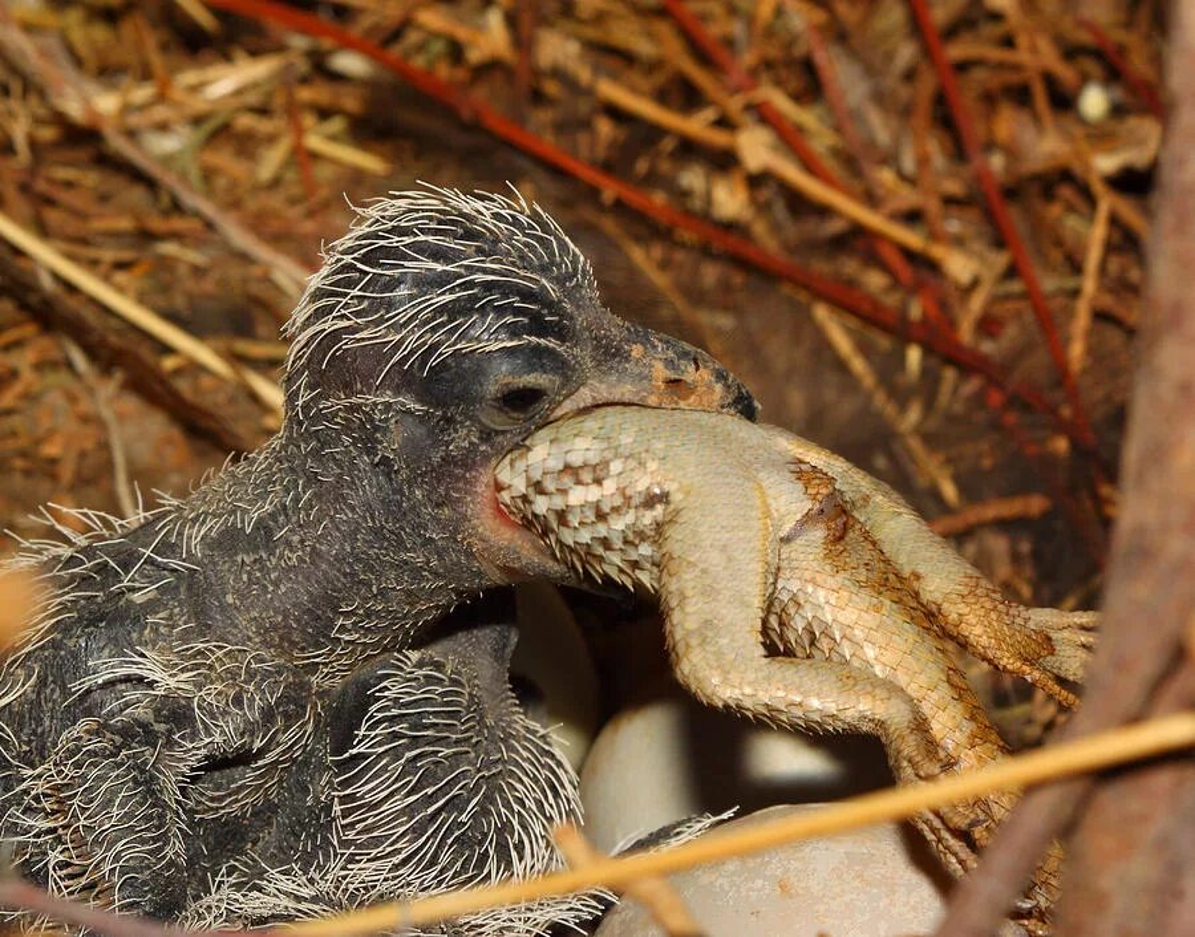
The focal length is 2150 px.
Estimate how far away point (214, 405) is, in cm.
29.3
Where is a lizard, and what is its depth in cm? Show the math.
Pixel: (797, 592)
Edge pixels: (537, 433), (1057, 858)
Span in the image = √((1057 - 537)² + (858 - 433)²) = 672 px
Actual span ≈ 6.2 cm
Depth = focal length × actual span / span in the image = 2150 × 6.2 / 672 = 19.8 cm
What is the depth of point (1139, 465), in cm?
14.4
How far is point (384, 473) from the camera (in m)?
0.21
